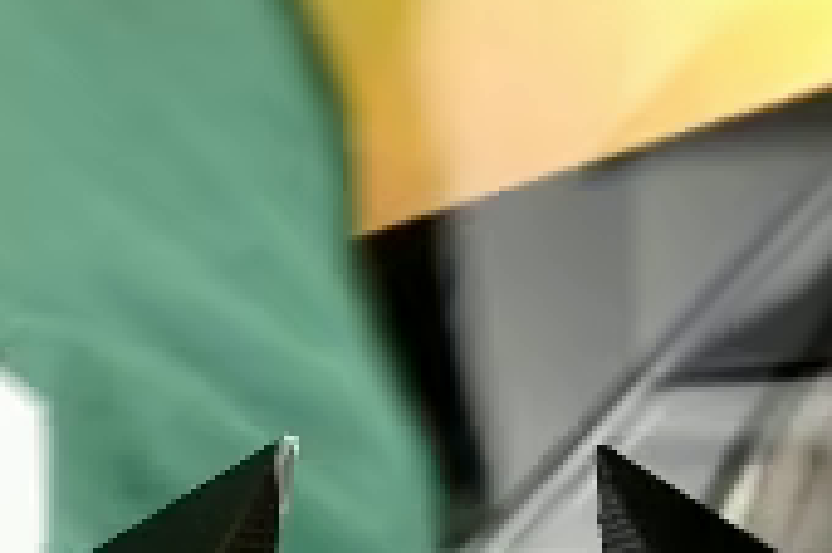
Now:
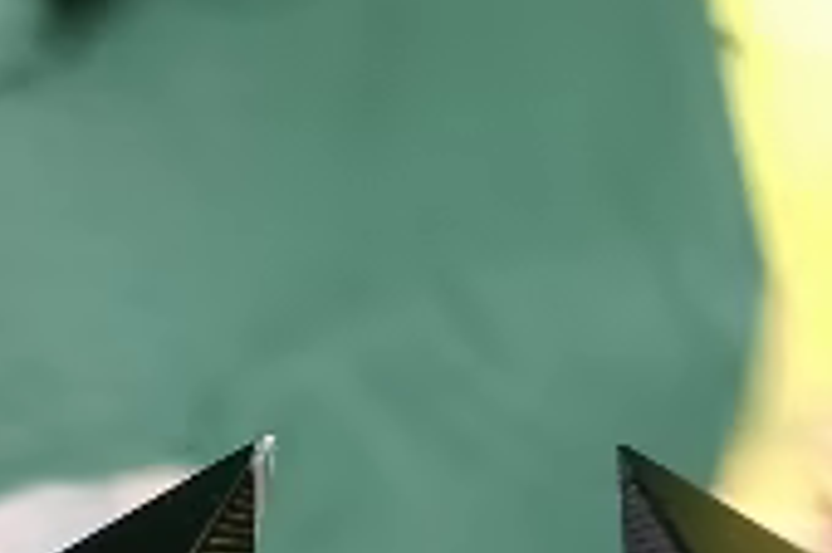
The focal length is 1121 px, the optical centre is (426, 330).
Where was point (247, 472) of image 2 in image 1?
on the gripper
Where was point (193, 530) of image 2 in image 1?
on the gripper
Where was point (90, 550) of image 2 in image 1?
on the gripper
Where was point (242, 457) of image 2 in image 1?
on the gripper
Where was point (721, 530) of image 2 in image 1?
on the gripper
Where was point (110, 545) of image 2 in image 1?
on the gripper
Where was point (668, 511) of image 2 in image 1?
on the gripper
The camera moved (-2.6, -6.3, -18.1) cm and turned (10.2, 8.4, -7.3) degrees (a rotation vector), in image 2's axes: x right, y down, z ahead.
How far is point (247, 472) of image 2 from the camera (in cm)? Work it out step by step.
In image 1: it moves with the camera, so can't triangulate
Depth ≈ 17.6 cm
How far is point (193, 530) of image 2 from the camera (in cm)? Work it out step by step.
In image 1: it moves with the camera, so can't triangulate
Depth ≈ 15.2 cm
